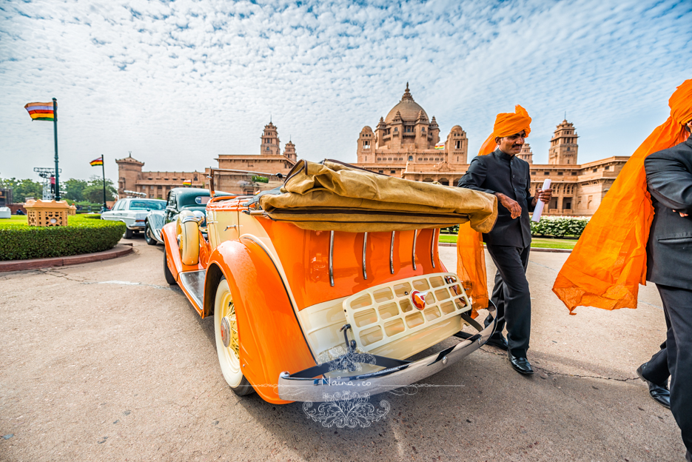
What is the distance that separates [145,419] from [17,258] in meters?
6.54

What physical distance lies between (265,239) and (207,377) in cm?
115

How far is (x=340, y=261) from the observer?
1.88m

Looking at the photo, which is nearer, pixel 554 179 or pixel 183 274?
pixel 183 274

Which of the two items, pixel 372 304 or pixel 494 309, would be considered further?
pixel 494 309

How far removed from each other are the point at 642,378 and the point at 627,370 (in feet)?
1.04

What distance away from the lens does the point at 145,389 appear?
195 cm

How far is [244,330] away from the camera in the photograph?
5.37 feet

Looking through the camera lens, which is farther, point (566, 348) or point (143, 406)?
point (566, 348)

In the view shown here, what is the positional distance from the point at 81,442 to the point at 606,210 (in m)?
3.28

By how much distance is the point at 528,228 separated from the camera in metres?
2.41

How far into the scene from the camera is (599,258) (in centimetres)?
190

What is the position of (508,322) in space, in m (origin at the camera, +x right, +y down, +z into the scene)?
(1.29, 0.73, 2.29)

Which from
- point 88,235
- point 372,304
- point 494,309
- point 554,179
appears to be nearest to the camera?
point 372,304

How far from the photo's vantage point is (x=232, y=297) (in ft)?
5.76

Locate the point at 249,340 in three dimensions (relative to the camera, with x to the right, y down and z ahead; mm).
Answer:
(-538, 610, 1603)

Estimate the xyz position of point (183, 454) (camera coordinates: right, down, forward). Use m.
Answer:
(-0.80, 1.11, 1.43)

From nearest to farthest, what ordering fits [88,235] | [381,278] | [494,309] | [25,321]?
[381,278]
[494,309]
[25,321]
[88,235]

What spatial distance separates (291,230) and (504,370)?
200 centimetres

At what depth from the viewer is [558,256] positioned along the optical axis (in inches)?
336

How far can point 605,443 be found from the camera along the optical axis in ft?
5.06

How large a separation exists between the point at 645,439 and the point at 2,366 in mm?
4224

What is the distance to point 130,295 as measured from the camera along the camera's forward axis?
3914 mm
